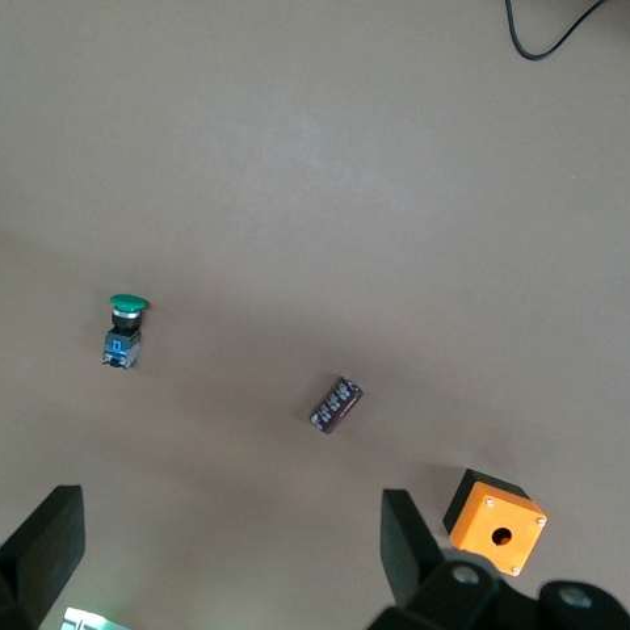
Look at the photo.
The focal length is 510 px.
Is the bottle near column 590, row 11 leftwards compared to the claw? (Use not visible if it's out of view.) not visible
